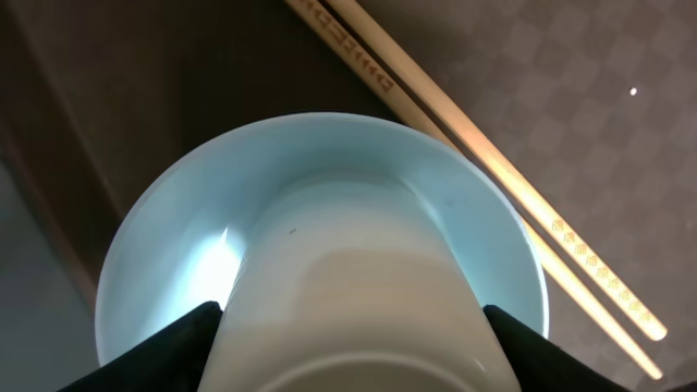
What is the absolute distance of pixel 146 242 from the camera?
10.4 cm

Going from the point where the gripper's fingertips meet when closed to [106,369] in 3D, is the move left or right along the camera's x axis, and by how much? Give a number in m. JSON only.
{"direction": "left", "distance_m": 0.041}

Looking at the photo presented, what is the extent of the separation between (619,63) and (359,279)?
0.436ft

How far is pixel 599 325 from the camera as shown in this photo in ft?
0.490

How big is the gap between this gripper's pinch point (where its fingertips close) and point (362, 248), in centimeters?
2.9

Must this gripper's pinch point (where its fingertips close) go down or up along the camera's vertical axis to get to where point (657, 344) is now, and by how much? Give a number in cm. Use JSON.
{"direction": "down", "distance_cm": 3.1}

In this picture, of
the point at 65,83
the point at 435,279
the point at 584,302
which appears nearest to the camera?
the point at 435,279

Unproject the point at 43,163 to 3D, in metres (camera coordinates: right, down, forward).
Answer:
(-0.107, -0.011, 0.121)

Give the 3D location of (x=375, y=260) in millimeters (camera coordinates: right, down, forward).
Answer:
(5, 14, 75)

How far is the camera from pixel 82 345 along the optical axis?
0.415 feet

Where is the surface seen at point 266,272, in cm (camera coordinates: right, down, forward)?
(-1.9, 1.7, 7.8)

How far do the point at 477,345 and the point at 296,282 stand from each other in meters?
0.036

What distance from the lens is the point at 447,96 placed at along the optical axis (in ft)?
0.419

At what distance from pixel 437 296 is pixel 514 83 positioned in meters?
0.096

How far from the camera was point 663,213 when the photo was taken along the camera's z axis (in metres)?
0.142

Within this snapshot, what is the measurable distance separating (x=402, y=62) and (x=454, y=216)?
0.057 m

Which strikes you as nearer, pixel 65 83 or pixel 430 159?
pixel 430 159

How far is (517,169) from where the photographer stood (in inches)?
5.35

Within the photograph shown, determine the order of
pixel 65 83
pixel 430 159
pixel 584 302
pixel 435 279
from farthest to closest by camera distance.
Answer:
pixel 584 302, pixel 65 83, pixel 430 159, pixel 435 279

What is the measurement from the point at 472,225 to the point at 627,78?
0.089 m

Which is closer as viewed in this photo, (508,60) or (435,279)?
(435,279)

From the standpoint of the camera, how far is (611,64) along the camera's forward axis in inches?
5.13

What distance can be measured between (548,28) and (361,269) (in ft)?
0.382

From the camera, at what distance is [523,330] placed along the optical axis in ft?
0.254

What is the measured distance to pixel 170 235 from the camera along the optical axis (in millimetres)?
109

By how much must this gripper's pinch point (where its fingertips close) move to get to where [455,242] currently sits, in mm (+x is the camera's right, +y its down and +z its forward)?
(34, -19, 18)

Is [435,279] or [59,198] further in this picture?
[59,198]
